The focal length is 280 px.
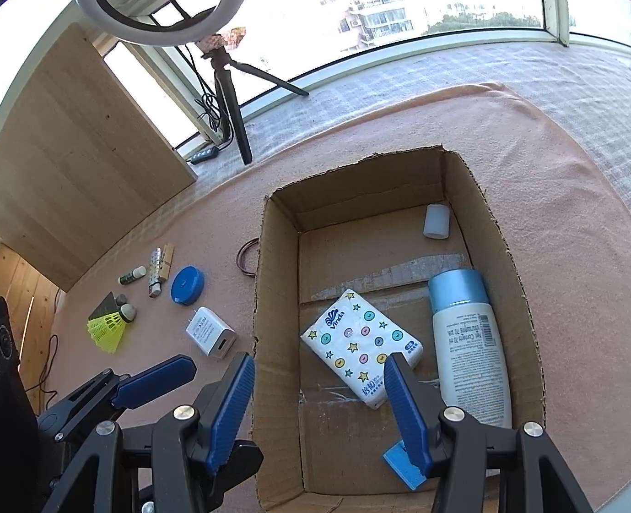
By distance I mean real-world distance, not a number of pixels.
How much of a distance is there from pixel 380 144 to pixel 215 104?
30.7cm

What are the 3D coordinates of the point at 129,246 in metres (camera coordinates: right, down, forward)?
(-0.363, -0.030, 0.471)

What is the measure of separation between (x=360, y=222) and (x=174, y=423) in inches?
9.27

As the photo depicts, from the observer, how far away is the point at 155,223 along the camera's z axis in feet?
1.51

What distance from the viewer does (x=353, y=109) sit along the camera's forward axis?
15.53 inches

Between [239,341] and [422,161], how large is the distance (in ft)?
0.77

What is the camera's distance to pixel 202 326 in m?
0.26

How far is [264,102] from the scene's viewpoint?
0.50 metres

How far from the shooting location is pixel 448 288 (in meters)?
0.18

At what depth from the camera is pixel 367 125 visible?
35.4 cm

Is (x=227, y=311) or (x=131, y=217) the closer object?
(x=227, y=311)

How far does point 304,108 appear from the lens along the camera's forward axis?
45.0cm

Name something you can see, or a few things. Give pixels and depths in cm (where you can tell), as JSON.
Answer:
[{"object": "yellow shuttlecock", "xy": [110, 327], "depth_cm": 32.5}, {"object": "black tripod", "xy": [231, 100], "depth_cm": 36.8}, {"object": "tissue pack", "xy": [359, 345], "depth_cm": 18.4}, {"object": "cardboard box", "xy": [506, 303], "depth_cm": 14.9}, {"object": "pink cloth", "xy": [591, 242]}, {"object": "ring light", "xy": [87, 1]}]

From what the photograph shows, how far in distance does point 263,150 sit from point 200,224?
151 mm

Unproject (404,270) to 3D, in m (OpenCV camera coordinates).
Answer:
(0.074, 0.011, 0.227)

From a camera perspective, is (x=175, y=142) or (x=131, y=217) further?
(x=175, y=142)

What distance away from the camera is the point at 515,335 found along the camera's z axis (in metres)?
0.14

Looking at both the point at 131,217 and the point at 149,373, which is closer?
the point at 149,373
